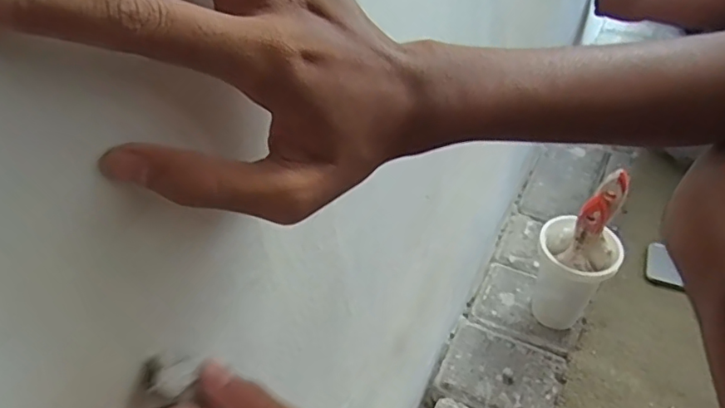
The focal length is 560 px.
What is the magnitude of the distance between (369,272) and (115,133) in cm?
26.5

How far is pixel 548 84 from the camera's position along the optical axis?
0.244 metres

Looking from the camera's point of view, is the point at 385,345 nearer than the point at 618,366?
Yes

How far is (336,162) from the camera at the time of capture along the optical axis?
203 millimetres

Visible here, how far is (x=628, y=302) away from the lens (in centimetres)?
72.2

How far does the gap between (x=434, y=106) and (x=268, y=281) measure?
12.6 cm

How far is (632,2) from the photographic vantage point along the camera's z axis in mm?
1041

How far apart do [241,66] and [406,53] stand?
0.086 meters

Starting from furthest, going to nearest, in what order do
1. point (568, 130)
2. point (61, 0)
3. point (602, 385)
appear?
point (602, 385), point (568, 130), point (61, 0)

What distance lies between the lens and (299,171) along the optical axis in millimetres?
195

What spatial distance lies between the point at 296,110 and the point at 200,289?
0.095 metres

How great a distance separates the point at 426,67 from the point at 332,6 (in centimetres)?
5.2

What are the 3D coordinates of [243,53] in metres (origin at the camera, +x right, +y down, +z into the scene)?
(-0.034, -0.044, 0.161)

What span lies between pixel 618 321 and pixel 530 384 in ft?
0.498

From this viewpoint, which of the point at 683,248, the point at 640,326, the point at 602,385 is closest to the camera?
the point at 683,248

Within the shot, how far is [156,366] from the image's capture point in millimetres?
218

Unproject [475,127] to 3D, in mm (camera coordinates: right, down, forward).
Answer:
(50, -34, 246)

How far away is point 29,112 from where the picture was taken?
15.9 centimetres

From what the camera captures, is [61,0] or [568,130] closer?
[61,0]

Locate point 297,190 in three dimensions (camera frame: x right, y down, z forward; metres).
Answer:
(-0.023, -0.005, 0.195)

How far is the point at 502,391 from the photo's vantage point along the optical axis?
2.091 feet

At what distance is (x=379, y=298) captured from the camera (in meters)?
0.457
